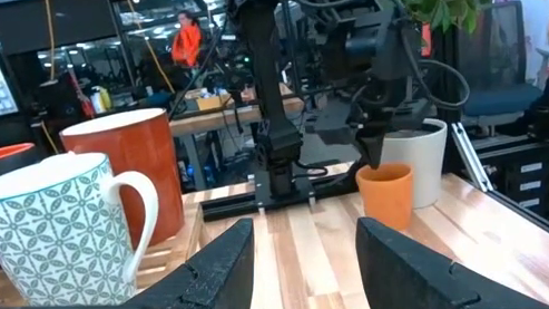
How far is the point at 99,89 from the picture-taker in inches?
187.46

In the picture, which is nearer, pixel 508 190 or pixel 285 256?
pixel 285 256

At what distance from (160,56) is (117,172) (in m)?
4.86

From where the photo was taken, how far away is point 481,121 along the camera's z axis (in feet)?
11.35

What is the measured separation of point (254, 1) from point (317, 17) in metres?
0.21

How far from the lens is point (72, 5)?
4.51 meters

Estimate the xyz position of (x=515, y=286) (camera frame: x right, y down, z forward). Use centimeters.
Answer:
(31.6, 17.3, 46.2)

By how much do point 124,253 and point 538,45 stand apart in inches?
174.74

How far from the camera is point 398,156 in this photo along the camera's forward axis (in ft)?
2.21

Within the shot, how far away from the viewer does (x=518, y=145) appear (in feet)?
2.90

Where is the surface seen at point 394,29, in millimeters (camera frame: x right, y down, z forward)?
(147, -152, 448)

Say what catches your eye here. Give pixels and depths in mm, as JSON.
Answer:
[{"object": "patterned mug", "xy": [54, 230], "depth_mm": 217}]

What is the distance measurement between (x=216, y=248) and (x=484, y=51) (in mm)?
4264

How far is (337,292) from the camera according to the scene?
20.15 inches

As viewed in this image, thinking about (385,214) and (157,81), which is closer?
(385,214)

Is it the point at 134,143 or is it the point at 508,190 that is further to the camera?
the point at 508,190

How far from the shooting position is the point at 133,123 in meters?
0.32

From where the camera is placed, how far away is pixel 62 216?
21.9 centimetres
